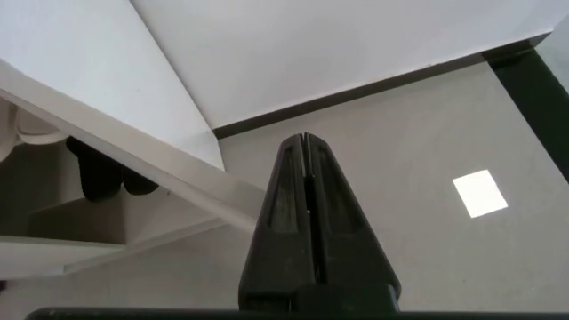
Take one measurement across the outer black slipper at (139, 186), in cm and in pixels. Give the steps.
Actual size ≈ 5.7 cm
Endpoints: (123, 177), (150, 192)
Size in the image = √((150 - 123)² + (192 - 177)²) = 31 px
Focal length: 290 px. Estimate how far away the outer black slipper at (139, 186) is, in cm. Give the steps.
Distance from the camera = focal length × actual size / size in the image = 290 × 5.7 / 31 = 53.3 cm
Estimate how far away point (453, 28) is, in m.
0.788
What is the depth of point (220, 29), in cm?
59.2
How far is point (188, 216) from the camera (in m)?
0.749
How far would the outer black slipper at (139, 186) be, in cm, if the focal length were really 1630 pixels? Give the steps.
Distance from the camera = focal length × actual size / size in the image = 1630 × 5.7 / 31 = 299.7 cm
